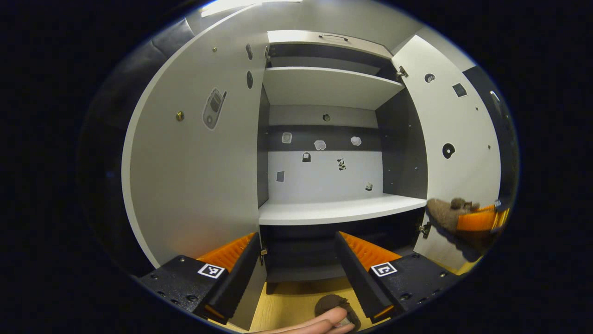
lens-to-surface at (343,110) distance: 0.59 m
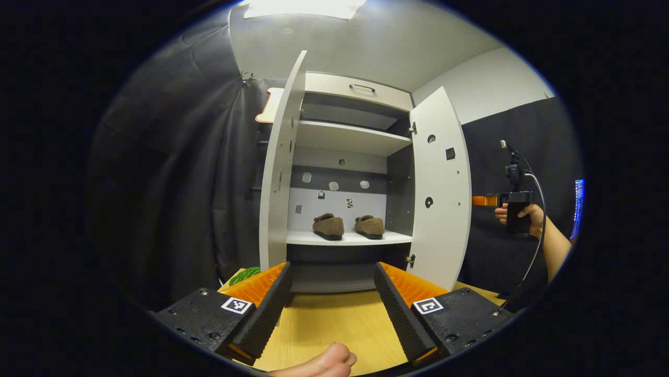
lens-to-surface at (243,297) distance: 0.08 m
